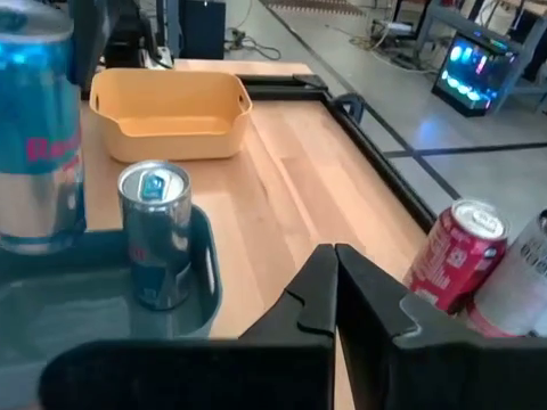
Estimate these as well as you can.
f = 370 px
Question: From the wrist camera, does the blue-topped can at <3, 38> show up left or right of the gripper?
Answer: Left.

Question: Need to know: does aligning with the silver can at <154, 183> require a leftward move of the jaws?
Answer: Yes.

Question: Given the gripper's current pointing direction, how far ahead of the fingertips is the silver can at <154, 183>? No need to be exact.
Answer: 17cm.

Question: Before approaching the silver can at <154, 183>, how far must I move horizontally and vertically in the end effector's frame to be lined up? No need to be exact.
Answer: Left: 12cm; down: 3cm.

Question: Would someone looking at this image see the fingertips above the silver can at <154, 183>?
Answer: No.

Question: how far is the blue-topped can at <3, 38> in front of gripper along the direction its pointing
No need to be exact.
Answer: 7cm.

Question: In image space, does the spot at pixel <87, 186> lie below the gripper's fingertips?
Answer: No.

